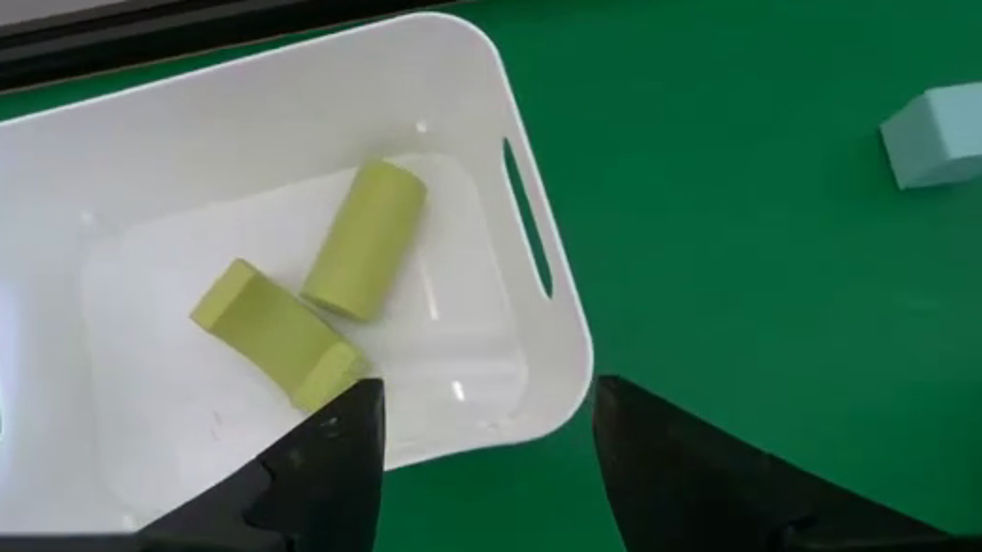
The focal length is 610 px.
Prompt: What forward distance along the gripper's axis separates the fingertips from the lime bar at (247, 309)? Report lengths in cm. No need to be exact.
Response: around 12 cm

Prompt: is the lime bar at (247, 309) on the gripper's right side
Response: no

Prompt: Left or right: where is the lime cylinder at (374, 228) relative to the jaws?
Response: left

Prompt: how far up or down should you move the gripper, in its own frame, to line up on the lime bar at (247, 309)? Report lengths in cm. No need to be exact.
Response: down by 3 cm

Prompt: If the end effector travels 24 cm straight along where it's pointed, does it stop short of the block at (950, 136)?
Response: no

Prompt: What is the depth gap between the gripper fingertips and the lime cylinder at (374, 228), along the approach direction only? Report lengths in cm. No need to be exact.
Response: around 14 cm

